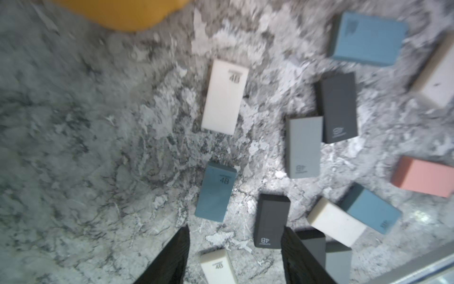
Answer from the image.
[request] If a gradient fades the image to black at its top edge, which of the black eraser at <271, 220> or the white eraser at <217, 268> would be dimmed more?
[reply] the black eraser
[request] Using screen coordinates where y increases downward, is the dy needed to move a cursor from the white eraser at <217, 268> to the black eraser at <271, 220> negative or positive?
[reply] negative
